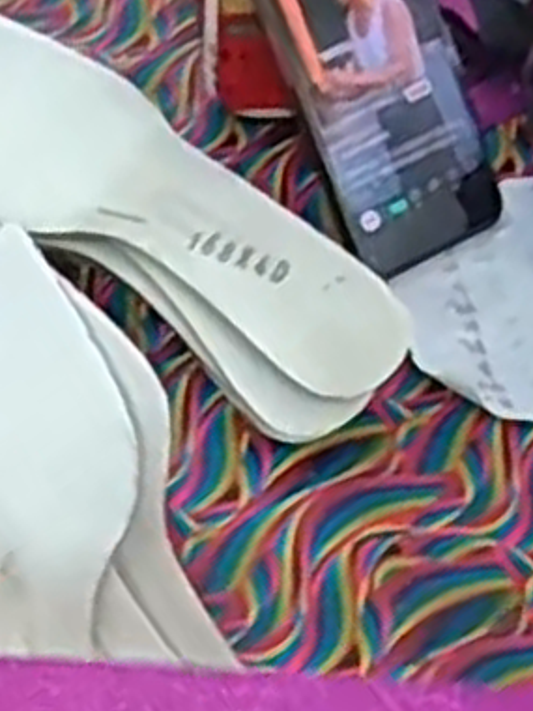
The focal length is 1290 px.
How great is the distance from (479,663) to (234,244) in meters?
0.188

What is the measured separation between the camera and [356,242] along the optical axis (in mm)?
566

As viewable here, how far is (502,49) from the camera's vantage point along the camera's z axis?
624 mm

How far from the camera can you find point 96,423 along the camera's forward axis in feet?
1.503

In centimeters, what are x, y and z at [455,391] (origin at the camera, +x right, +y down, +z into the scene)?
(7.6, 1.5, 52.6)

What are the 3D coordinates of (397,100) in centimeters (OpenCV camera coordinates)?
(5.5, -10.7, 56.1)

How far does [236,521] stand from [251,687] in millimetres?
190

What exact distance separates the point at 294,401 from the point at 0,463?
0.372ft

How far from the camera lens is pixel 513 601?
0.477 metres

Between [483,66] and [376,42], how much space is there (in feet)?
0.301

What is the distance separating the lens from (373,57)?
0.555 meters

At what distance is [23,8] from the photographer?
0.681 meters

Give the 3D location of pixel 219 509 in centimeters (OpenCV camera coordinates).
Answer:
(-1.8, 6.0, 49.9)

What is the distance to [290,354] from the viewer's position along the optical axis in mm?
497

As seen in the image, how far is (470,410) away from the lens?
1.724 ft

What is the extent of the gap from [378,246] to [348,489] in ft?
0.384

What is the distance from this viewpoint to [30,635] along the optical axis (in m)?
0.432

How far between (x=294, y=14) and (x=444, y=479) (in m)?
0.199
